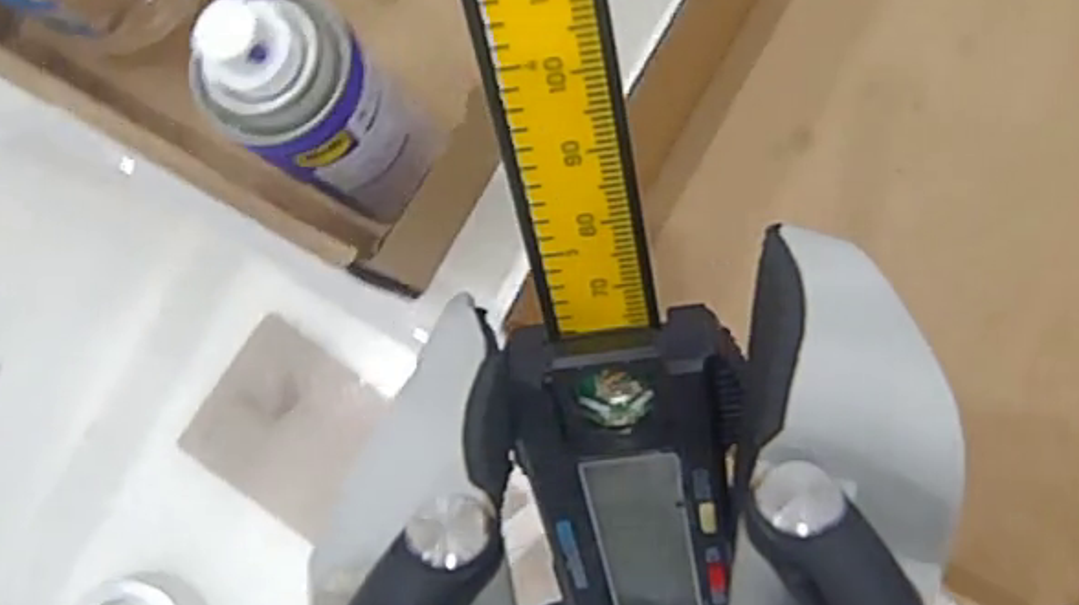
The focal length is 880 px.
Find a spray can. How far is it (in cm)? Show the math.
Location: (283, 77)
Edges: (268, 161), (353, 33)
Apparent size = √((353 - 268)² + (161 - 33)²) = 154 px
Actual size ≈ 4.1 cm
Depth = focal length · actual size / apparent size = 880 · 4.1 / 154 = 23.4 cm
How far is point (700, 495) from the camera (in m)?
0.126
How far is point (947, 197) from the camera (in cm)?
30.4
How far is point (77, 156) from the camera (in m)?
0.237
